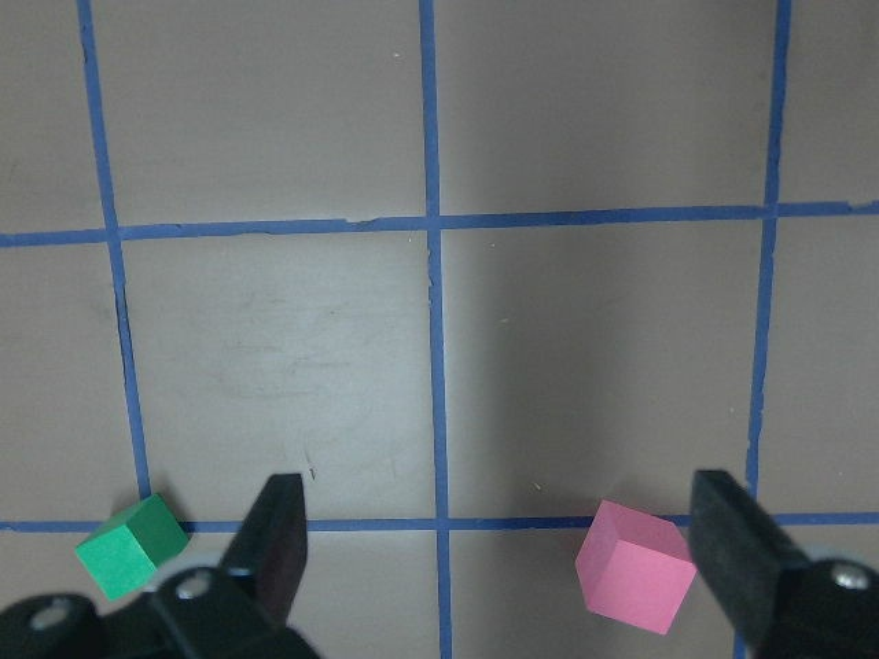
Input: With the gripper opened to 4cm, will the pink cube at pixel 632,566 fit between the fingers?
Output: no
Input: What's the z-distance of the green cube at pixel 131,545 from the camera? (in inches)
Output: 18.4in
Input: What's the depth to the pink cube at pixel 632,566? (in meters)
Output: 0.444m
